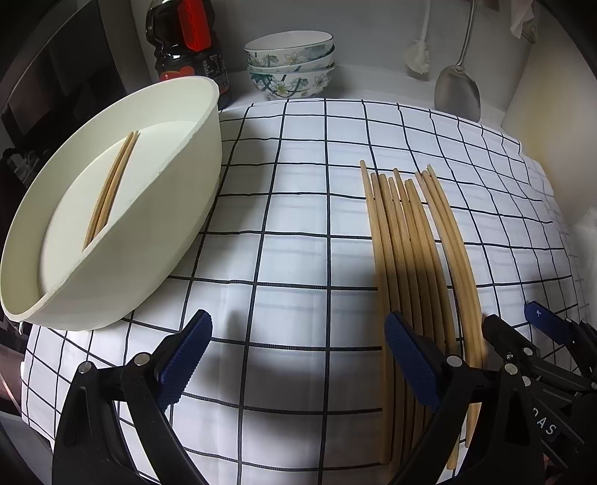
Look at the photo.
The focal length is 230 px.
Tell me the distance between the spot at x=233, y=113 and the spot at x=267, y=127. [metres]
0.059 m
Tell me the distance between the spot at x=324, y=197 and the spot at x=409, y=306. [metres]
0.106 m
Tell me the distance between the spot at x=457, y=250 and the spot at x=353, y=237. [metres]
0.089 m
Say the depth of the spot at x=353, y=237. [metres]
The spot at x=353, y=237 sits about 0.164 m away.
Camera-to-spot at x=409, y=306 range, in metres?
Close to 0.134 m.
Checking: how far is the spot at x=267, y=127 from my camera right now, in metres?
It's 0.229 m away.
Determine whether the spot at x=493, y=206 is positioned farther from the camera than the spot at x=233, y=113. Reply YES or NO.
NO
